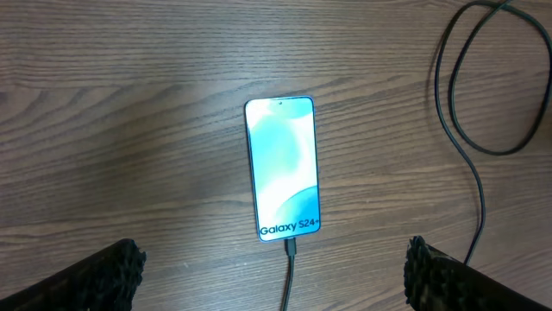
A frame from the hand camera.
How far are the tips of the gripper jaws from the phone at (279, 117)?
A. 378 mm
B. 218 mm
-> B. 218 mm
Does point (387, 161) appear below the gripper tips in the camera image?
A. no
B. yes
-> A. no
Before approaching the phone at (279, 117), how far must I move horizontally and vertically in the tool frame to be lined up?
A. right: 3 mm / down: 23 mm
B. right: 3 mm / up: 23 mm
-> A. right: 3 mm / down: 23 mm
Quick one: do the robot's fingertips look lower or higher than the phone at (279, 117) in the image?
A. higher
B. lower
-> B. lower
